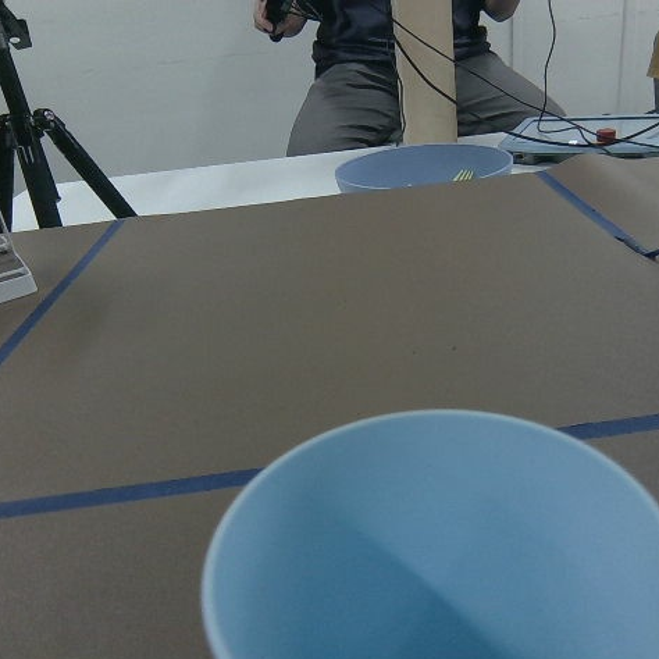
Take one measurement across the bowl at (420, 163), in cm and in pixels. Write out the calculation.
Actual size ≈ 19.8 cm
Edges: (335, 174), (510, 154)
Size in the image = √((510 - 335)² + (174 - 154)²) = 176 px
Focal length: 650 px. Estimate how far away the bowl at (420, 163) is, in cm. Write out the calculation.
Depth = focal length × actual size / size in the image = 650 × 19.8 / 176 = 73.1 cm
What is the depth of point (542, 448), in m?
0.164
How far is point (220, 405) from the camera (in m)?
0.315
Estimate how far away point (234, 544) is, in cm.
14.2
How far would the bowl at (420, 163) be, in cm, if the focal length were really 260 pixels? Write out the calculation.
Depth = focal length × actual size / size in the image = 260 × 19.8 / 176 = 29.2 cm
